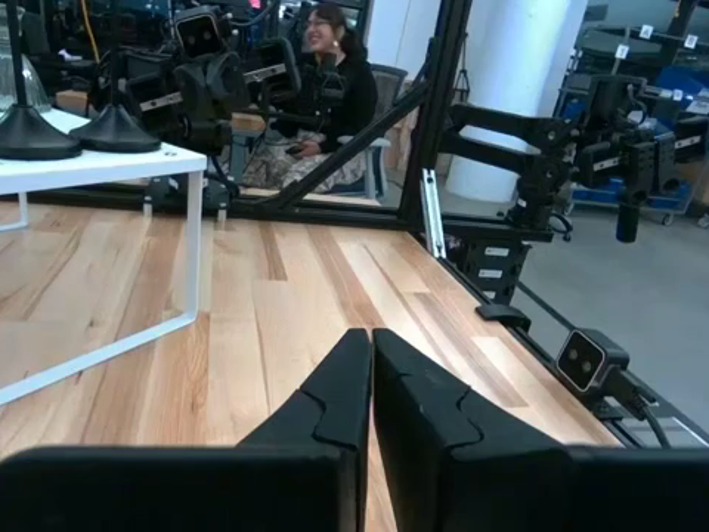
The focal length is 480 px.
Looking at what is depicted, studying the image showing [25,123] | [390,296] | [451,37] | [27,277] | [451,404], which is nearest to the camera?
[451,404]

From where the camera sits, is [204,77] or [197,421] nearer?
[197,421]

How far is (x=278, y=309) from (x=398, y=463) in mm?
457

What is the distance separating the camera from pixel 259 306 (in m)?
0.53

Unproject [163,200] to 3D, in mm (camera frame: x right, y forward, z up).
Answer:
(-296, 724, 101)

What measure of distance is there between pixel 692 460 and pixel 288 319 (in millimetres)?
489

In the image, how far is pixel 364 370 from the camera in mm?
83

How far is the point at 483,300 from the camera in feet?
2.10

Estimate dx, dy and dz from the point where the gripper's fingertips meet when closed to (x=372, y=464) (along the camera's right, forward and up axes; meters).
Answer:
(0.009, 0.238, -0.125)

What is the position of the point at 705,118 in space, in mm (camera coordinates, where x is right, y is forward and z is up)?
(587, 831, 246)

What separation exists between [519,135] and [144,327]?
0.76 meters

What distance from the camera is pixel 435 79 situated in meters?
0.77

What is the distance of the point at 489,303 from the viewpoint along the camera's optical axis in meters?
0.62

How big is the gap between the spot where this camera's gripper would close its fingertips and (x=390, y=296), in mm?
501

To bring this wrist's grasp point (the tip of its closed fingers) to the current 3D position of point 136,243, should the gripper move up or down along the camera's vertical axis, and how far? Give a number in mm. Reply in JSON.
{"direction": "up", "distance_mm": 51}

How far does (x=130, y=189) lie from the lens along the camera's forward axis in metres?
0.75

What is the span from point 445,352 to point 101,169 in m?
0.36

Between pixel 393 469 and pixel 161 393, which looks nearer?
pixel 393 469

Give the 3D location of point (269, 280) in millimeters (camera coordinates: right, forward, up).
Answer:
(-106, 591, -17)

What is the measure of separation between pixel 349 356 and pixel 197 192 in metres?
0.38

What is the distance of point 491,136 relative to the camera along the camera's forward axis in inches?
39.08

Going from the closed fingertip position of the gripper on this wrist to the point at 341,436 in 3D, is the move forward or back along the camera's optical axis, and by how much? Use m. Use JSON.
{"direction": "back", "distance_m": 0.049}

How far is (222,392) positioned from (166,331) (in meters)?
0.10

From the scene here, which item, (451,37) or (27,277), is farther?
(451,37)

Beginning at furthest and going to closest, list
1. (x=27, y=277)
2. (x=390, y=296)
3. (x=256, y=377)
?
(x=390, y=296)
(x=27, y=277)
(x=256, y=377)

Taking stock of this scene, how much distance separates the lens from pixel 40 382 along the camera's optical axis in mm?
353

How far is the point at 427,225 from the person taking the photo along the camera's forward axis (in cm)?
79.1
